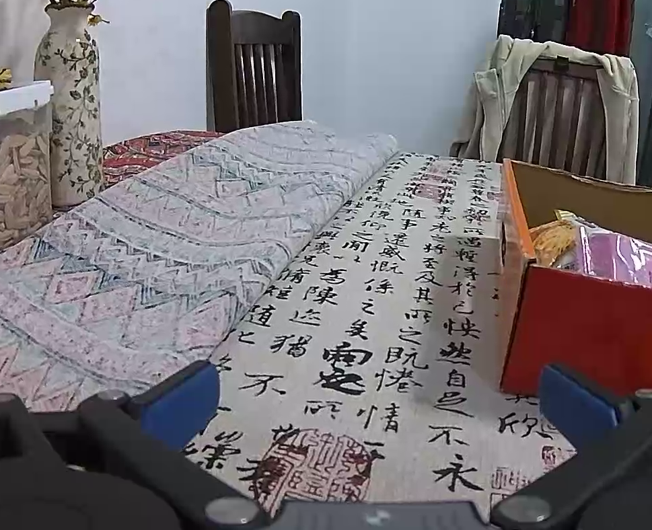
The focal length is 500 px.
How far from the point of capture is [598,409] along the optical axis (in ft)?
0.315

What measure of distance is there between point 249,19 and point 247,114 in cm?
20.3

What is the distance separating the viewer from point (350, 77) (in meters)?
1.816

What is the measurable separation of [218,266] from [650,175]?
85.21 inches

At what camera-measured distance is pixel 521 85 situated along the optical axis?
131.2cm

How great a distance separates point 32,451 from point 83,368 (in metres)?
0.169

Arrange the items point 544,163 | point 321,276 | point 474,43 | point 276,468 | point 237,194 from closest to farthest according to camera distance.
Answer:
point 276,468 < point 321,276 < point 237,194 < point 544,163 < point 474,43

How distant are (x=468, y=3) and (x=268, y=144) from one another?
1543mm

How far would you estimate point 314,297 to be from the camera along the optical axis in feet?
1.034

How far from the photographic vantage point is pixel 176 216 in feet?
1.290

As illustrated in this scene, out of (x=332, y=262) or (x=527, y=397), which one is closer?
(x=527, y=397)

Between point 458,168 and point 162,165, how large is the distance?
15.54 inches

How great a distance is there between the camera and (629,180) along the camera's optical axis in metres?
1.260

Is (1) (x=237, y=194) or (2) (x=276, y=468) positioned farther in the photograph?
(1) (x=237, y=194)

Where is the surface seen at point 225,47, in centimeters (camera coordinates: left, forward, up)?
(19.7, 87.4, 40.5)

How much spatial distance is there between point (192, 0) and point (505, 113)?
3.034 feet

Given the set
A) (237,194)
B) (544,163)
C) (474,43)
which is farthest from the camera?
(474,43)

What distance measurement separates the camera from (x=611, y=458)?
68 mm

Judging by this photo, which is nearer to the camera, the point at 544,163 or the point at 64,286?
the point at 64,286

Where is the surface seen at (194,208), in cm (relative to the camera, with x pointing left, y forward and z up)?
(11.1, 41.2, 4.7)

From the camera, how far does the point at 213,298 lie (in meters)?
0.273

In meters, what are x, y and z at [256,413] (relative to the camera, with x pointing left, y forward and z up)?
(0.031, 0.215, -0.065)

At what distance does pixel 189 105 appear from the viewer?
2.792 ft
